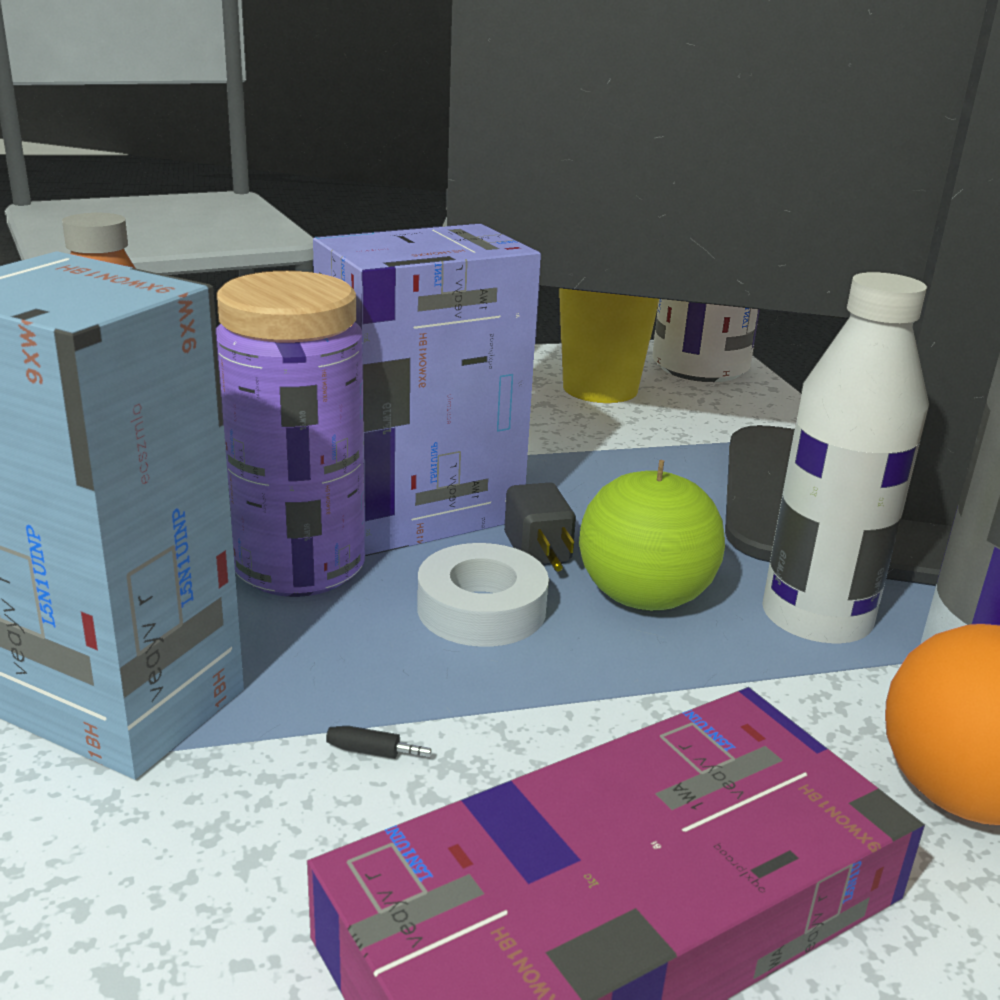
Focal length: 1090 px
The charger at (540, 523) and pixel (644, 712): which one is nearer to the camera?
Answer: pixel (644, 712)
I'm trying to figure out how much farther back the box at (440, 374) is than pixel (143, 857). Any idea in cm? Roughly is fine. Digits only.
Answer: 16
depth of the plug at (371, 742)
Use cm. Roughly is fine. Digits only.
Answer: 42
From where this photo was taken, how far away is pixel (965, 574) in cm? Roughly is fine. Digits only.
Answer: 46
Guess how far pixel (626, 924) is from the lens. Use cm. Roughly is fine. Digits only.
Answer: 32
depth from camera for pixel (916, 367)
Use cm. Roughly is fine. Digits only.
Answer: 46
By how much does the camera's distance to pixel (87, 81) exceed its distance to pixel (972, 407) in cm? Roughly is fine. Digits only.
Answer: 126
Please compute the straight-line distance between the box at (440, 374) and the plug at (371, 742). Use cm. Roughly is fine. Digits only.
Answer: 19
